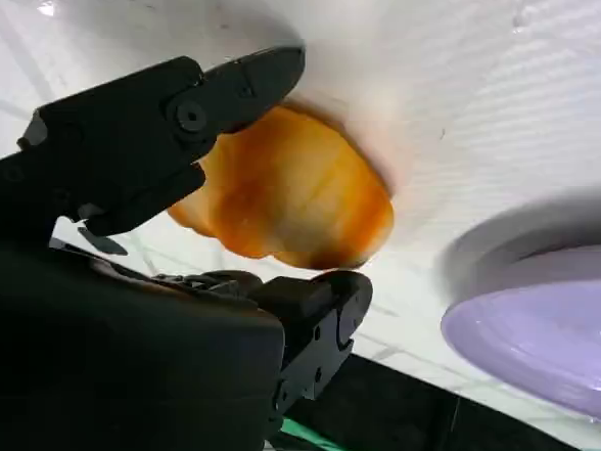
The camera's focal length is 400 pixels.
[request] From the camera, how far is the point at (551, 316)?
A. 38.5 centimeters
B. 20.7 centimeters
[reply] B
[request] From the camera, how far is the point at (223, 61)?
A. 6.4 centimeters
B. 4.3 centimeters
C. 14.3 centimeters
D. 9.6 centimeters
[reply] C
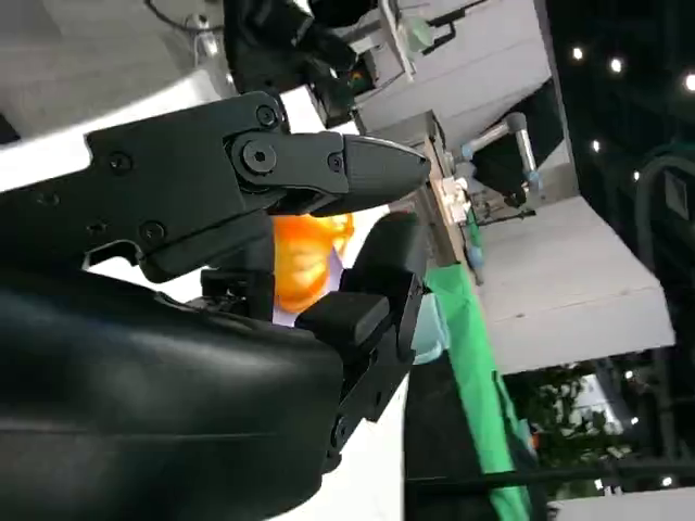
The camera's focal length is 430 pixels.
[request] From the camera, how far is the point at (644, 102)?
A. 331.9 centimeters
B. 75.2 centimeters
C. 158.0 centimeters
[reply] A
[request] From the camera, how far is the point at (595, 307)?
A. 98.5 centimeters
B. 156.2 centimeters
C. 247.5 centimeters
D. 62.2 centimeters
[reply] C
